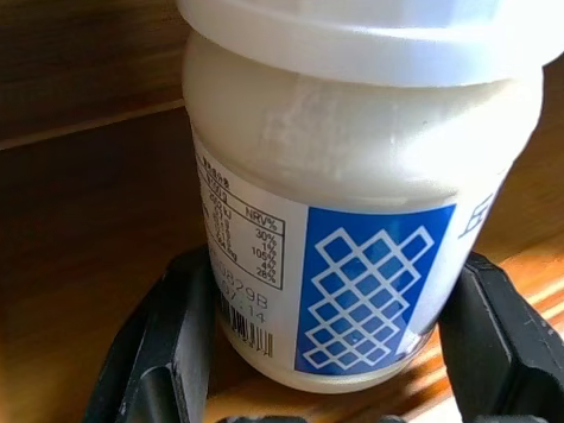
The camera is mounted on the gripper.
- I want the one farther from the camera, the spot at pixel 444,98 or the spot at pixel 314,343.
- It would be the spot at pixel 314,343.
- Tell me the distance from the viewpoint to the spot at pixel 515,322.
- Its depth is about 7.6 cm.
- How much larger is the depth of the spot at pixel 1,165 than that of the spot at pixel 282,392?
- By about 7.6 cm.
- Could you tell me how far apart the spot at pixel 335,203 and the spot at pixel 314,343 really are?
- My estimate is 3.5 cm.
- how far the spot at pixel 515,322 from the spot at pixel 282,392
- Somewhere around 5.6 cm.
